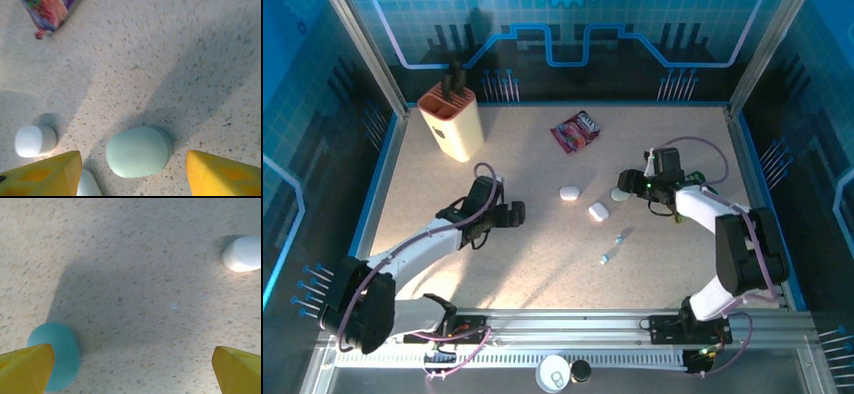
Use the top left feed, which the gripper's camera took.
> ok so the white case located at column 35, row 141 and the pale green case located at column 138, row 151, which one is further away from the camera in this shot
white case
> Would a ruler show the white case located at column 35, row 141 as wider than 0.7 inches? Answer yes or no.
Yes
